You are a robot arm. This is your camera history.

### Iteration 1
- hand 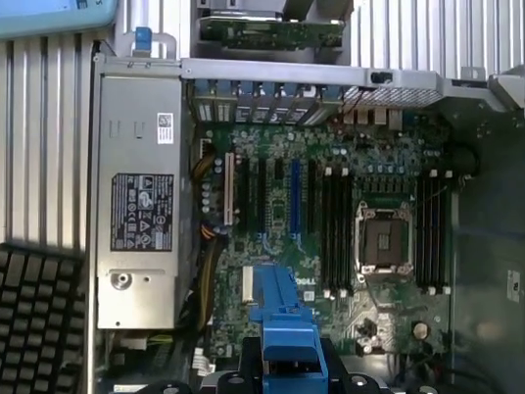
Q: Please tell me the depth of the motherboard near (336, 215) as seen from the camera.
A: ~48.1 cm.
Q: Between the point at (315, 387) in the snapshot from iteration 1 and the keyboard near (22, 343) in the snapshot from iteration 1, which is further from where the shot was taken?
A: The keyboard near (22, 343) in the snapshot from iteration 1.
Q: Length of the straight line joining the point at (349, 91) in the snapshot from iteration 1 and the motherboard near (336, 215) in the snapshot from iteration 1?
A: ~17.3 cm.

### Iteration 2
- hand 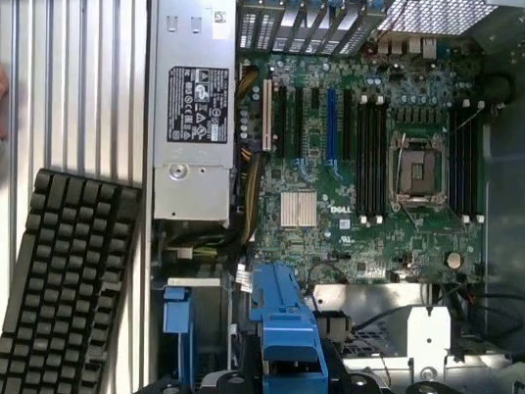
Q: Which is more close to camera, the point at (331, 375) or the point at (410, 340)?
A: The point at (331, 375).
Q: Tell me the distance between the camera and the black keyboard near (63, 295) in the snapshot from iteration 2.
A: ~43.0 cm.
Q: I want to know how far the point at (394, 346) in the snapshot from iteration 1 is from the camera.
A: ~48.8 cm.
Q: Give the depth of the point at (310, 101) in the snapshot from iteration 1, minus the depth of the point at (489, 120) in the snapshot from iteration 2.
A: -12.5 cm.
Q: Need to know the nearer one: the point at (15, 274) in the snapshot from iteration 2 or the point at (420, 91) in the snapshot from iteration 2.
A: The point at (15, 274) in the snapshot from iteration 2.
